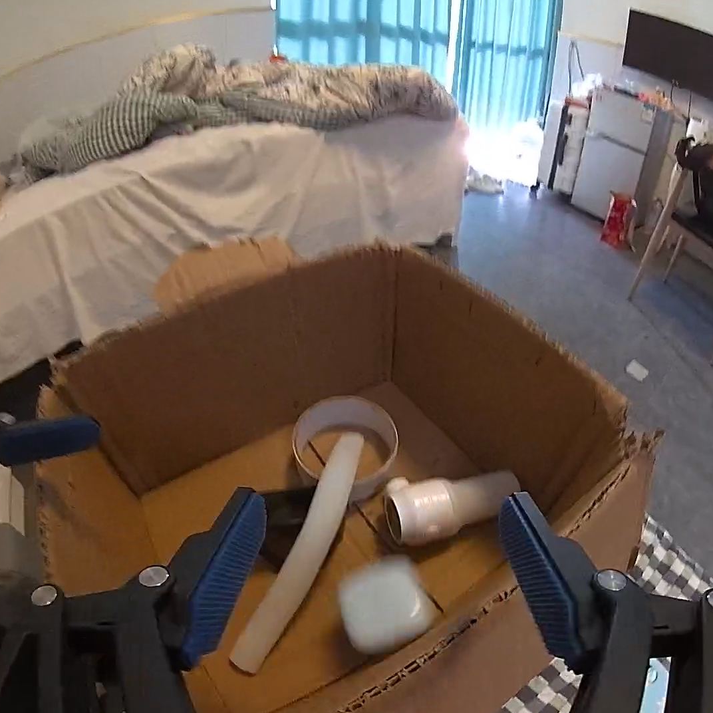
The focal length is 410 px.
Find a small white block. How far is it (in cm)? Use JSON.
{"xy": [388, 604], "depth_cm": 20.7}
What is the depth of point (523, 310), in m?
1.349
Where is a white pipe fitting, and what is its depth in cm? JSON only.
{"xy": [444, 504], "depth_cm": 26.4}
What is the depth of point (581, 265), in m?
1.632
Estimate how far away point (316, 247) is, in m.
1.199
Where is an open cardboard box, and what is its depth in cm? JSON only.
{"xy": [225, 368], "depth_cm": 28.5}
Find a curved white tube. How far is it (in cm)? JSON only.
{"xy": [311, 541], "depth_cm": 23.5}
